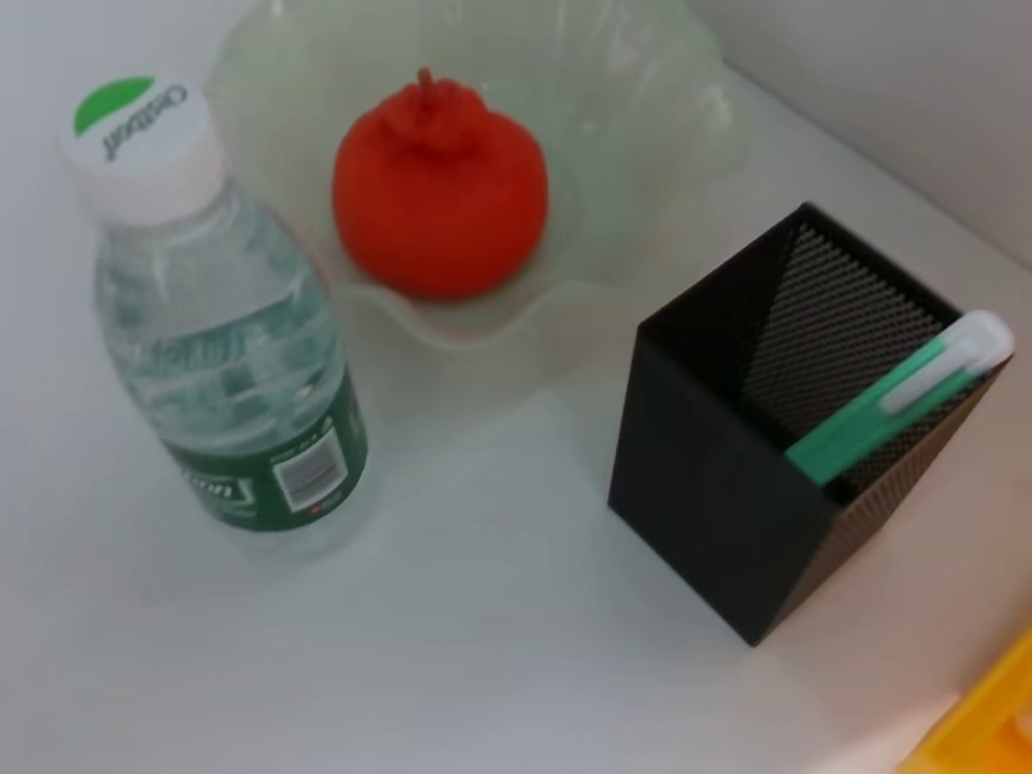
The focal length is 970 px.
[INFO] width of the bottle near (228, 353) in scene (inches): 2
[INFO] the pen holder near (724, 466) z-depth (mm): 265
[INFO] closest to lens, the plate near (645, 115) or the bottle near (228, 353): bottle
